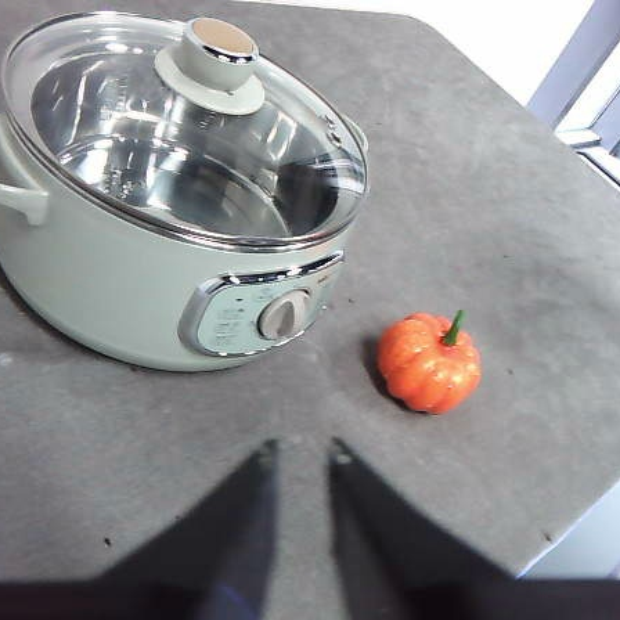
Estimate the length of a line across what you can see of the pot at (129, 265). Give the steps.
Real span ≈ 24.2 cm
Edge pixels: (2, 64), (317, 313)
Span in the image = √((317 − 2)² + (313 − 64)²) = 402 px
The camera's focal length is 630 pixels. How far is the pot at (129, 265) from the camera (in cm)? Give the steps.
Depth = focal length × real span ÷ span in the image = 630 × 24.2 ÷ 402 = 37.9 cm
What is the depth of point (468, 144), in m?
0.877
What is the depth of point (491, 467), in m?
0.501
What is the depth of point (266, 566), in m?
0.115
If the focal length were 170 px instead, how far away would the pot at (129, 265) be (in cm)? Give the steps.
Depth = focal length × real span ÷ span in the image = 170 × 24.2 ÷ 402 = 10.2 cm
